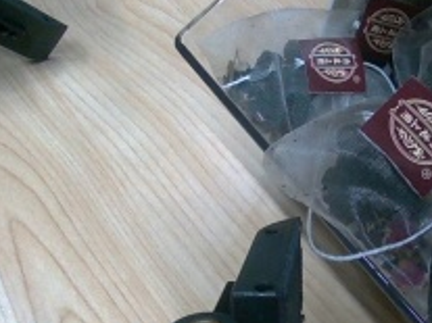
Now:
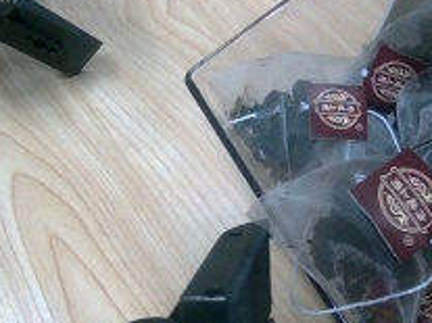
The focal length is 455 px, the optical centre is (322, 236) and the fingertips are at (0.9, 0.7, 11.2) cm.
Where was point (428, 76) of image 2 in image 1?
[422, 20]
